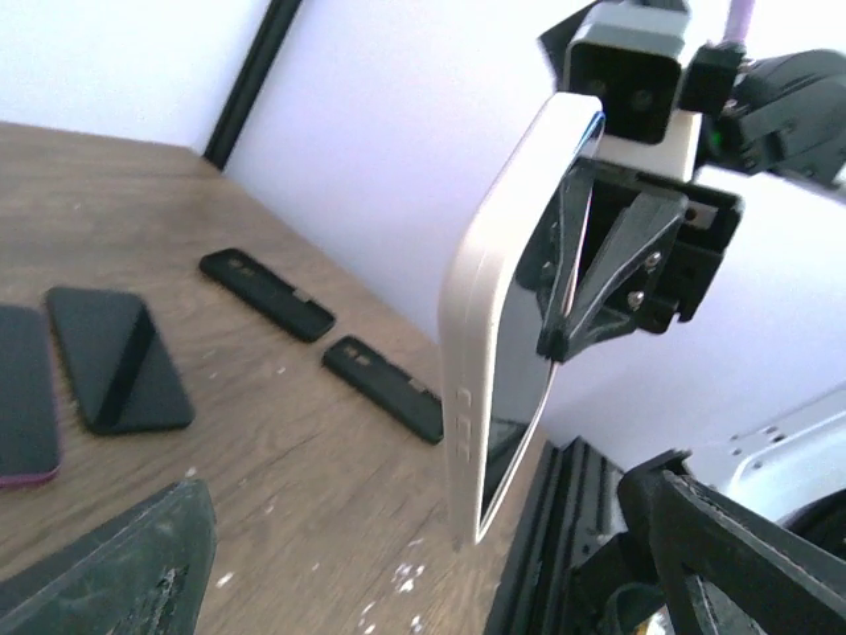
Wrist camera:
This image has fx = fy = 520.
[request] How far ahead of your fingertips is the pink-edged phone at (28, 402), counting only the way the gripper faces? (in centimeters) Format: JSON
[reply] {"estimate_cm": 18.6}
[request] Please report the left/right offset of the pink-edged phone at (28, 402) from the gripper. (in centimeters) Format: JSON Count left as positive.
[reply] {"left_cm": 24.0}
